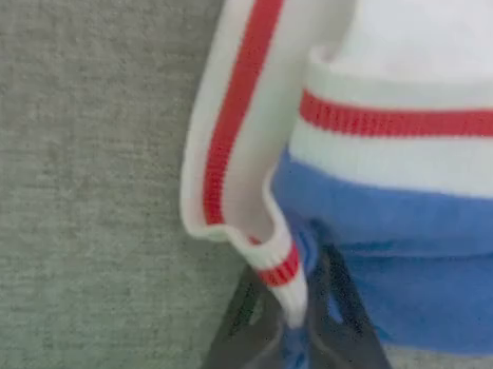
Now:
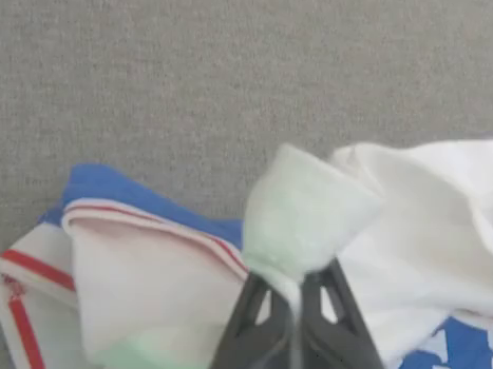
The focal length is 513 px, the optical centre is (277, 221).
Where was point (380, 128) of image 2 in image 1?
out of view
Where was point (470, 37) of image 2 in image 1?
out of view
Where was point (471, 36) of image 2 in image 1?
out of view
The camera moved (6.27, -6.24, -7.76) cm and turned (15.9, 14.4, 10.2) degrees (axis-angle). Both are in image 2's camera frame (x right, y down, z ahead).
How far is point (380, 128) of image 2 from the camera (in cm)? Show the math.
Same point in image 1: out of view, so can't triangulate
Depth ≈ 26.4 cm
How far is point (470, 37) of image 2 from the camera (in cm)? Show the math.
Same point in image 1: out of view, so can't triangulate
Depth ≈ 31.6 cm
